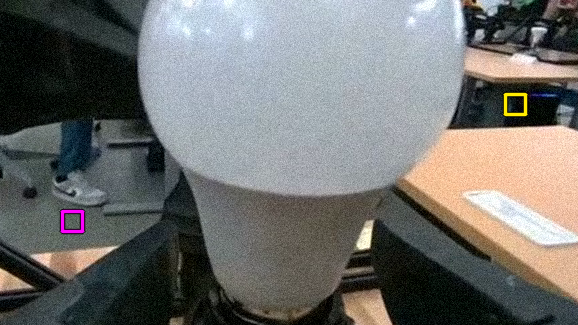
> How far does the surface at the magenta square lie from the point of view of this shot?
1.93m
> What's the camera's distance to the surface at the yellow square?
2.72m
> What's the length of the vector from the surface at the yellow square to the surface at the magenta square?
2.52m
